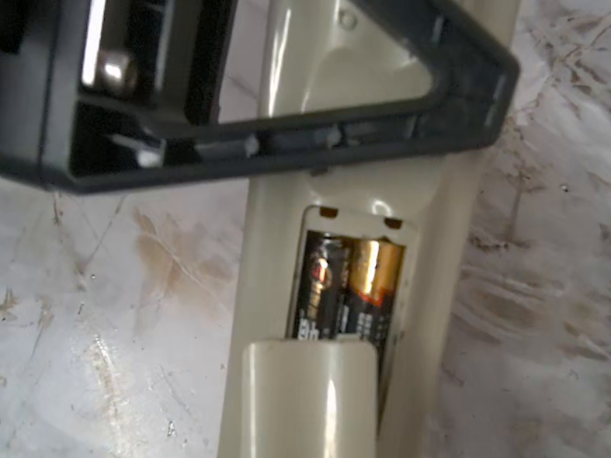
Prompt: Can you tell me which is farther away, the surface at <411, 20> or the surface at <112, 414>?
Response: The surface at <112, 414>

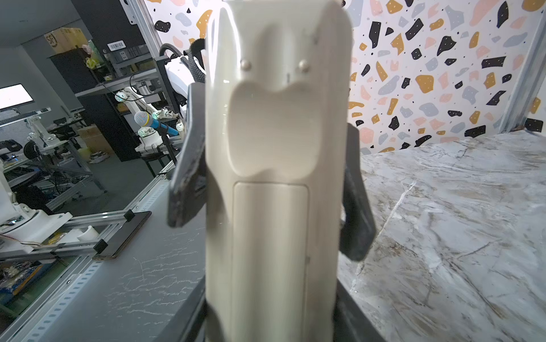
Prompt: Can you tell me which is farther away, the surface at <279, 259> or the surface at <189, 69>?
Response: The surface at <189, 69>

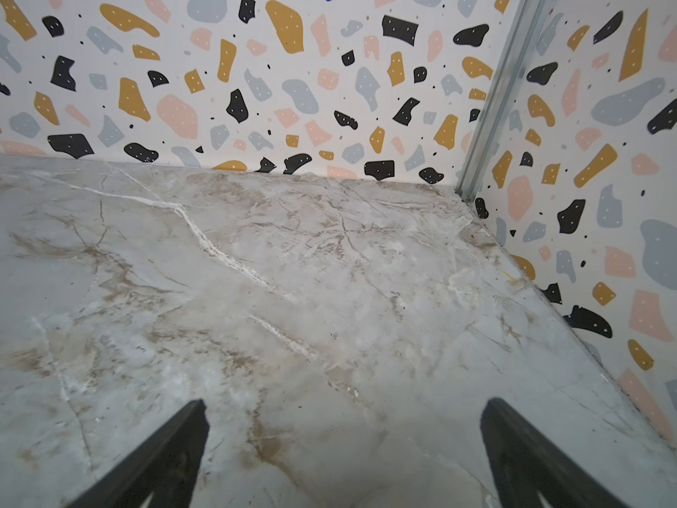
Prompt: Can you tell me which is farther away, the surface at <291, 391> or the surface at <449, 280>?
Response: The surface at <449, 280>

